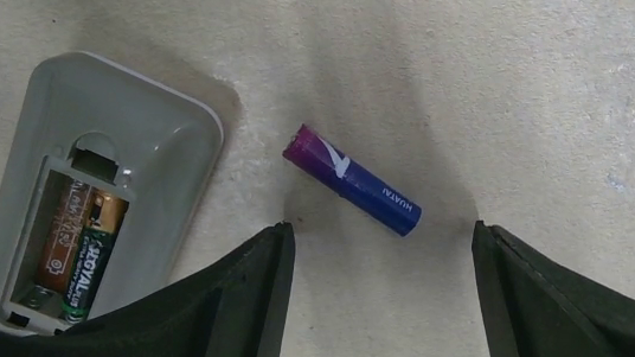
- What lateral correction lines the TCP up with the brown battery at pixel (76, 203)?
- Left by 8.1 centimetres
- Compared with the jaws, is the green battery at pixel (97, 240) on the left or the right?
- Left
